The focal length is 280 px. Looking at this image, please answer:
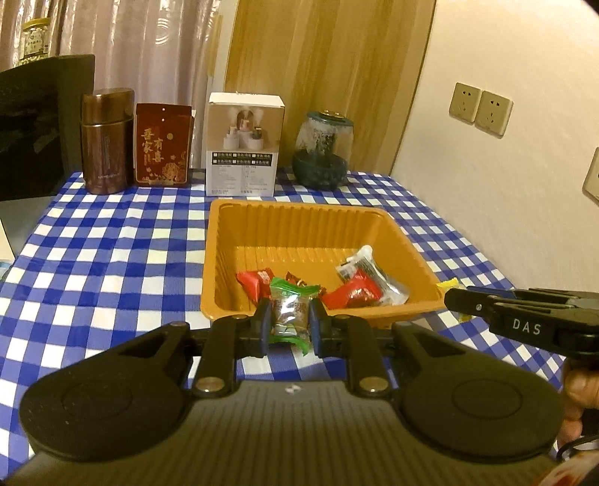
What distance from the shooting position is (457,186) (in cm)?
57.2

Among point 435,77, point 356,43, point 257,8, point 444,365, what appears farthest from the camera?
point 435,77

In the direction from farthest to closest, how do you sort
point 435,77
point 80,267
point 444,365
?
point 435,77 > point 80,267 > point 444,365

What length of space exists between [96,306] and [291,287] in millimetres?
249

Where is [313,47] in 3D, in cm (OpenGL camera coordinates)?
(4.7, 42.0, -51.6)

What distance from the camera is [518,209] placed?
421mm

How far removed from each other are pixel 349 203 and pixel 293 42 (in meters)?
0.378

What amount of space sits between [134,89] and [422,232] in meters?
1.399

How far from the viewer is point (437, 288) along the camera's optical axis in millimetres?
298

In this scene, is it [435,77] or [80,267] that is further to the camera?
[435,77]

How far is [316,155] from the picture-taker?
0.553 metres

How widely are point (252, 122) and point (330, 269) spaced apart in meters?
0.277

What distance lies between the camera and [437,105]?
1.948 feet

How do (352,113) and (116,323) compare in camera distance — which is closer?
(116,323)

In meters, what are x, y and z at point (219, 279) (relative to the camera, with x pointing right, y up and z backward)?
(-0.072, -0.042, -0.267)

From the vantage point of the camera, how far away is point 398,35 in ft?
1.771

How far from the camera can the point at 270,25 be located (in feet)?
1.509

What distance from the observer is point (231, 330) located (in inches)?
3.49

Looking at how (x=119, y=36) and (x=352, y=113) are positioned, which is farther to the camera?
(x=119, y=36)

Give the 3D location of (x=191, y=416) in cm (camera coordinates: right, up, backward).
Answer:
(-2.2, -3.8, -4.8)

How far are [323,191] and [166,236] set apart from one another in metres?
0.352

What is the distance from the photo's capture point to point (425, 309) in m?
0.265

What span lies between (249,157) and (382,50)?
0.446 m
